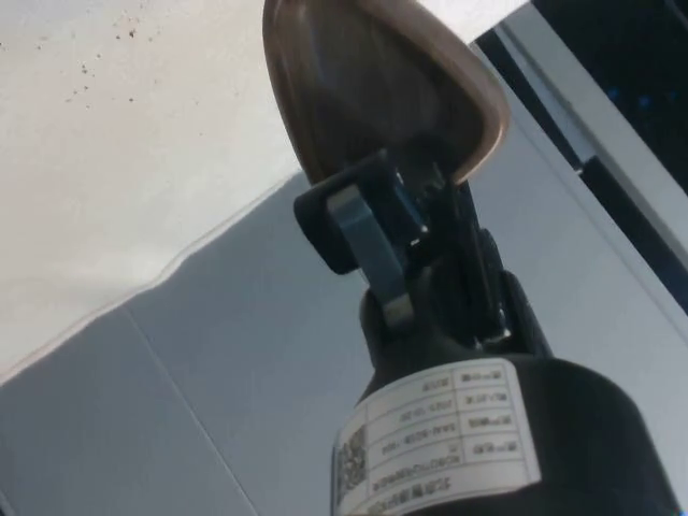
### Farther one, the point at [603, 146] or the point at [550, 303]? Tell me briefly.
The point at [603, 146].

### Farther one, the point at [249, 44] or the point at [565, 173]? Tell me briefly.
The point at [565, 173].

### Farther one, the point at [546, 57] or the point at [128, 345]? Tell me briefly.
The point at [546, 57].

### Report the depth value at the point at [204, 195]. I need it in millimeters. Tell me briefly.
Close to 507 millimetres.

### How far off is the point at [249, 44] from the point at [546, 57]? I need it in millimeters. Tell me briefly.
My estimate is 1214 millimetres.

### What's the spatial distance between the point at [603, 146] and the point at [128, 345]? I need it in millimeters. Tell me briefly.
It comes to 1059 millimetres.

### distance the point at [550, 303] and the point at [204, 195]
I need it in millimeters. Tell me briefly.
roughly 738 millimetres

